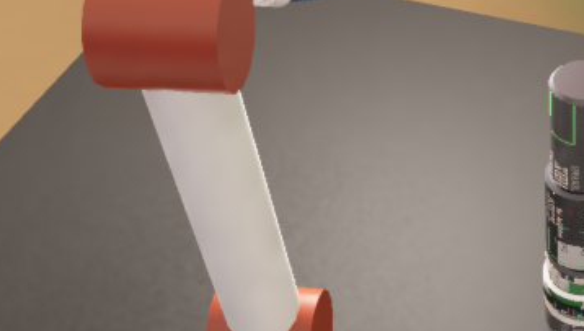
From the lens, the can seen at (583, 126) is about 4 ft away.
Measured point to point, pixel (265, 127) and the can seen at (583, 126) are 2 ft apart.
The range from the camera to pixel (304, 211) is 6 ft.
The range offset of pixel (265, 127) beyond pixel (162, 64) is 3 ft.
